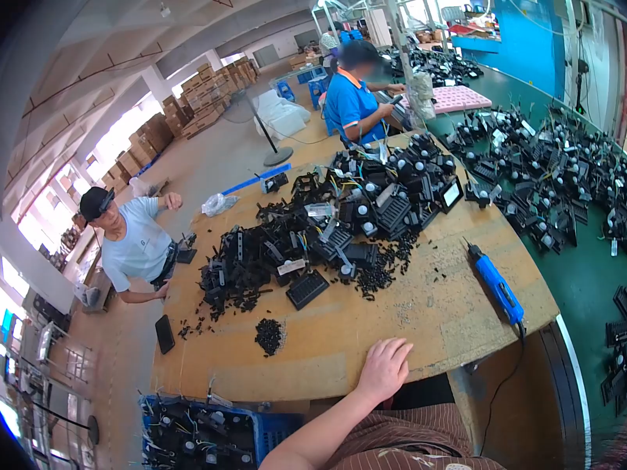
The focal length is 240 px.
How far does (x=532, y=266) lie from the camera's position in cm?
43.3

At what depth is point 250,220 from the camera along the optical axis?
0.958 metres

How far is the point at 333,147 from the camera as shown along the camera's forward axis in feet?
10.035

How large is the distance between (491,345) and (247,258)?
0.722 m

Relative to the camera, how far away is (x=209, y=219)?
108.9 cm

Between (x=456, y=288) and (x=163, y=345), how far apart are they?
3.094 ft

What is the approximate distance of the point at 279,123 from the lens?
11.020ft

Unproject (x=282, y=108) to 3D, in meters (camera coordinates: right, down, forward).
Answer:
(-0.523, -2.046, 3.515)

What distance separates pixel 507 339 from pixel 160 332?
107.3 centimetres

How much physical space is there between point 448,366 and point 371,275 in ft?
0.988

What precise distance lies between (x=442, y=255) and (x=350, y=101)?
95.0cm

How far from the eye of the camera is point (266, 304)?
667 millimetres

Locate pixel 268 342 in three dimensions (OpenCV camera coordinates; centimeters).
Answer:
(-12.0, 27.9, 58.2)

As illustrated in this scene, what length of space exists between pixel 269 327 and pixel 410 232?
0.472 m

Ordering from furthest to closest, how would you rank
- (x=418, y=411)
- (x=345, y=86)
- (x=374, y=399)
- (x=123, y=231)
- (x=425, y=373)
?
(x=345, y=86) → (x=123, y=231) → (x=418, y=411) → (x=425, y=373) → (x=374, y=399)

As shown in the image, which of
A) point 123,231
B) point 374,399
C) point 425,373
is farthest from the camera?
point 123,231

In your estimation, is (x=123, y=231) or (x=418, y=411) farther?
(x=123, y=231)

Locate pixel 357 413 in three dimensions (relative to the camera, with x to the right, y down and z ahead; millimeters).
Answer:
(74, 326, 347)

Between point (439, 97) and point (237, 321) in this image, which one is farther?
point (439, 97)

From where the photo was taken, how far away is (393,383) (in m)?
0.388

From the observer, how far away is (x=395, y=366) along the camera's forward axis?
401 mm

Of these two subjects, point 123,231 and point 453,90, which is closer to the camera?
point 123,231

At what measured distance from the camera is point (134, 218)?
1.026 meters
